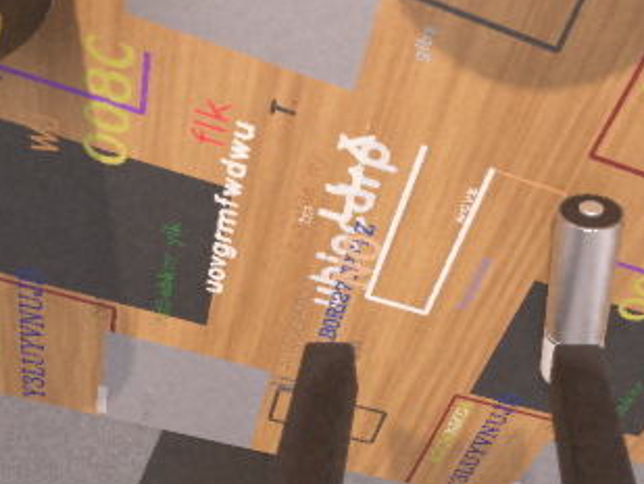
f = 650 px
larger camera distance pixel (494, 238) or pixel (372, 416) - Pixel (372, 416)
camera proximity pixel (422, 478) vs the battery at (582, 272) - The battery at (582, 272)
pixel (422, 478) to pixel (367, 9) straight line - 21 centimetres
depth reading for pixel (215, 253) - 23 centimetres
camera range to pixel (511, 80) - 18 centimetres
